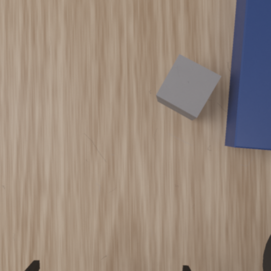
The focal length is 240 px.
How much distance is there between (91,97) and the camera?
16.8 cm

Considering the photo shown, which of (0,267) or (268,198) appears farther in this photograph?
(0,267)

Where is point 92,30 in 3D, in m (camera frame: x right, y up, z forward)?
(-0.030, 0.073, 0.167)

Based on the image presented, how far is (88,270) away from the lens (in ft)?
0.550

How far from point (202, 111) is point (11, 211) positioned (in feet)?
0.498

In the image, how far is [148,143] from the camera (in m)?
0.162

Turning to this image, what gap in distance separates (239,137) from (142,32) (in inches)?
3.67

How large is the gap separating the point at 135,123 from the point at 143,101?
16 mm

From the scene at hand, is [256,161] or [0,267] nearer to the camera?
[256,161]

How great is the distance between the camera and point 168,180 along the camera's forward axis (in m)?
0.161

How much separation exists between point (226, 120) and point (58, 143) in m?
0.115

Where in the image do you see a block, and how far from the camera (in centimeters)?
(187, 87), 13.4 centimeters

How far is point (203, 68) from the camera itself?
0.133 meters

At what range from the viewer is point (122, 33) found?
6.49 inches

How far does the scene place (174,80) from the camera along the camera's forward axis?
13.5cm

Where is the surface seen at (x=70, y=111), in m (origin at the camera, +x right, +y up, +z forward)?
(-0.046, 0.017, 0.169)

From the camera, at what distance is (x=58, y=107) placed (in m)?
0.171
